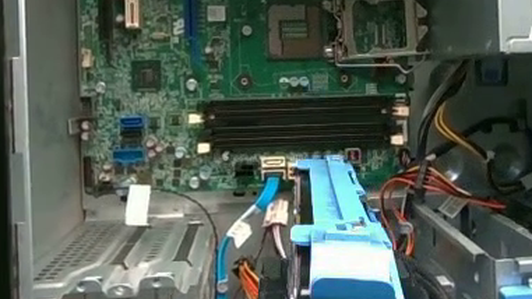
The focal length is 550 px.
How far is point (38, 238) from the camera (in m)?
0.32
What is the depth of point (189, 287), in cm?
27.8
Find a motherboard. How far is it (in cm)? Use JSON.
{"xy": [249, 17], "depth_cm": 41.0}
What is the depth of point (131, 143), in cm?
40.1
